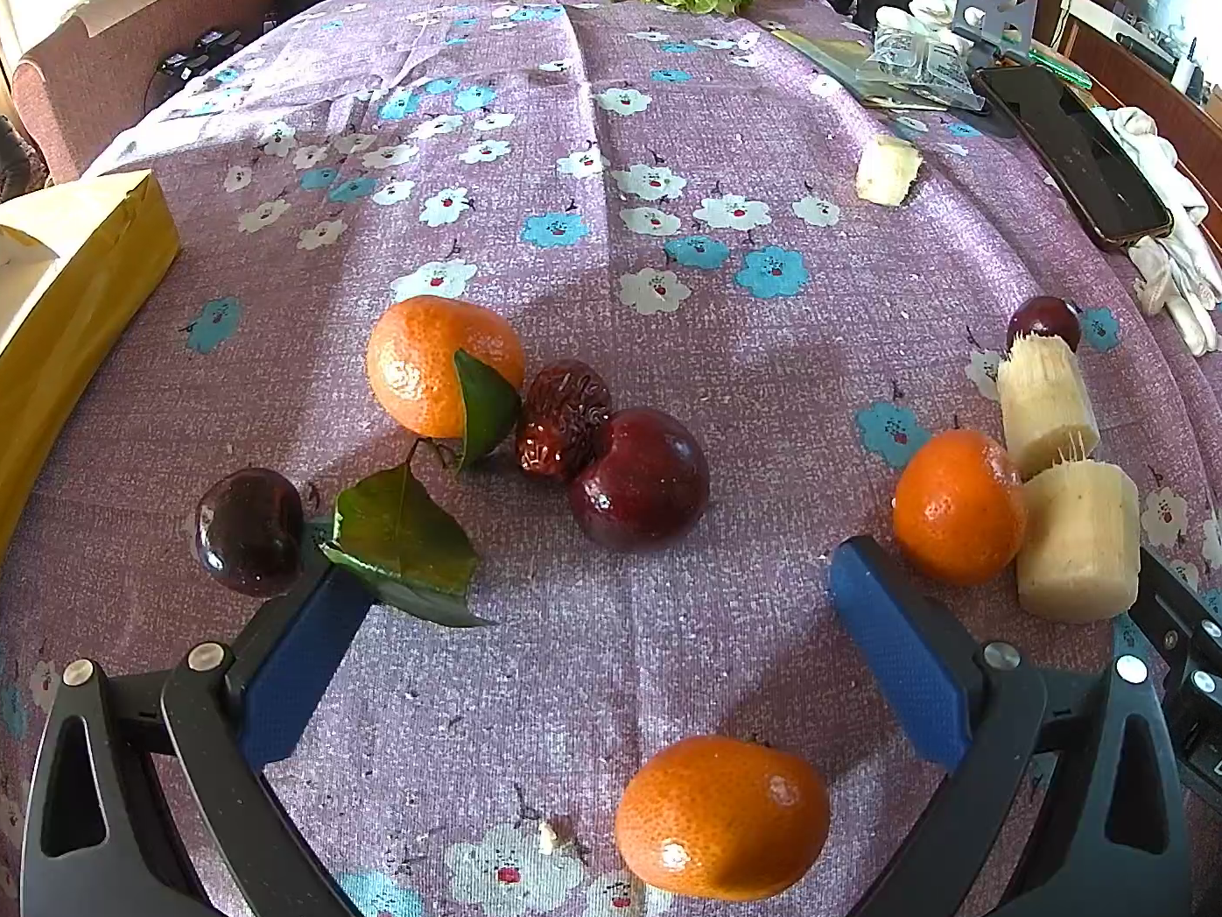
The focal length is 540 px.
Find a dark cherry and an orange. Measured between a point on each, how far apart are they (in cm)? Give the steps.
Dark cherry: at (644, 490), depth ≈ 9.9 cm
Orange: at (416, 336), depth ≈ 10.5 cm
Difference across the image ≈ 5.5 cm
Depth difference = 10.5 − 9.9 = 0.6 cm
Total distance = √(difference across the image² + depth difference²) = √(5.5² + 0.6²) = 5.5 cm
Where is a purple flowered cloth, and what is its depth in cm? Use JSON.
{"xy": [630, 179], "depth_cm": 19.1}
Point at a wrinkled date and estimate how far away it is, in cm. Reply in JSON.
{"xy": [566, 404], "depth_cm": 11.4}
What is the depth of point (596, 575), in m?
0.108
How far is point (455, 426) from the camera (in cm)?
10.8
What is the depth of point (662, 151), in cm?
20.2
